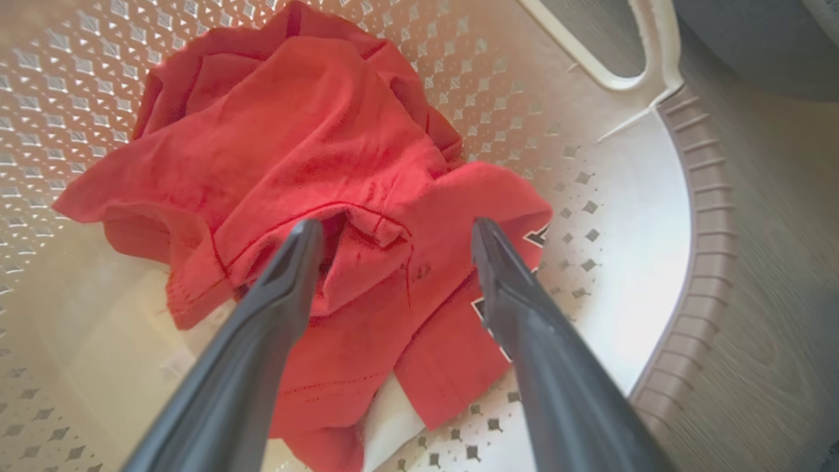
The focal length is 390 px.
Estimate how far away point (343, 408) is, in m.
0.147
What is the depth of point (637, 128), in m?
0.133
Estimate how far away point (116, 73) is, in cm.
16.5
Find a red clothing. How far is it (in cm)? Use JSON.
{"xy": [289, 131], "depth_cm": 14.8}
